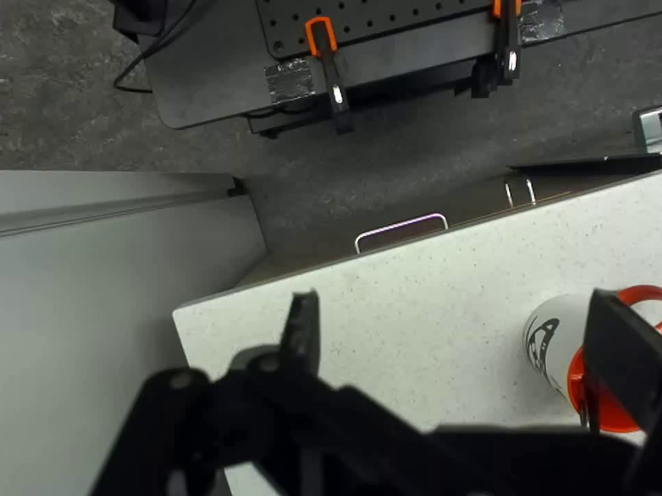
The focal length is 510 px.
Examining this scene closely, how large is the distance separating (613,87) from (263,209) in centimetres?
97.2

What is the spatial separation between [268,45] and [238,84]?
2.22 inches

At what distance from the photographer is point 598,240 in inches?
17.54

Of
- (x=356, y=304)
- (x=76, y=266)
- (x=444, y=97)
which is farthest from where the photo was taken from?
(x=444, y=97)

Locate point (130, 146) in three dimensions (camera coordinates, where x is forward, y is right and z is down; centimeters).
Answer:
(139.6, -54.0, -27.5)

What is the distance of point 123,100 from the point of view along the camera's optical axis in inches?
54.35

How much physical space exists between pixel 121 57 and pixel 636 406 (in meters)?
1.492

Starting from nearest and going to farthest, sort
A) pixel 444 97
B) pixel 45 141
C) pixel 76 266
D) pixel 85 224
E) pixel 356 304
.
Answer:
1. pixel 356 304
2. pixel 76 266
3. pixel 85 224
4. pixel 444 97
5. pixel 45 141

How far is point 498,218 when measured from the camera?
45.0 centimetres

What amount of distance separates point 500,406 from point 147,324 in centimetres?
42.3

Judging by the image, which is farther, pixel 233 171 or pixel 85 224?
pixel 233 171

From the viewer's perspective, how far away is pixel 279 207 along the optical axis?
1387 millimetres

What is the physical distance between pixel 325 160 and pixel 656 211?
990 mm

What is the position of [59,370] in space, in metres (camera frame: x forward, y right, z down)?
(0.465, -0.242, 0.110)

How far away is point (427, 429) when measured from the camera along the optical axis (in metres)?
0.474

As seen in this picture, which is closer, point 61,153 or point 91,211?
point 91,211

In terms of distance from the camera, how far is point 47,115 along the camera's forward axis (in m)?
1.401

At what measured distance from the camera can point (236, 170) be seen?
1.381 metres

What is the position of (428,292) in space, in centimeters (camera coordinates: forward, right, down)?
(45.9, 9.0, 4.1)

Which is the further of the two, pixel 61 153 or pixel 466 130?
pixel 61 153

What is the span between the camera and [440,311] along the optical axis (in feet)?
1.512

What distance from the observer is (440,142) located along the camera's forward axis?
1332 mm

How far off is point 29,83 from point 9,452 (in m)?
1.296
